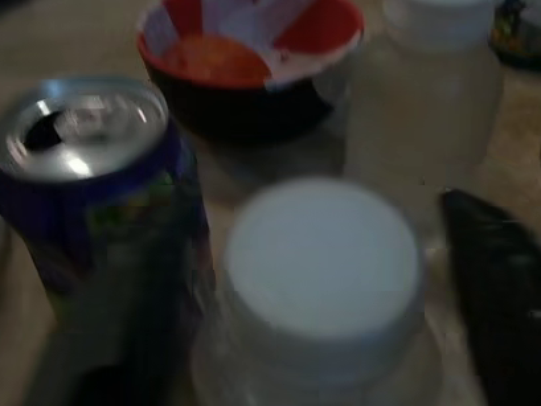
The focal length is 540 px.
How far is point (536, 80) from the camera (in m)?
0.36
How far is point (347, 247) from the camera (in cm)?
9.9
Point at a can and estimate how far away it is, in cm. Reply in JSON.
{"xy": [93, 156], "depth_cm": 15.1}
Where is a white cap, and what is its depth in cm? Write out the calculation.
Location: (439, 4)
Opposite edges: (384, 3), (495, 3)
Apparent size = 495 − 384 = 111 px
Real size ≈ 3.9 cm
Distance = focal length × real size / apparent size = 540 × 3.9 / 111 = 19.0 cm
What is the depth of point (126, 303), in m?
0.08
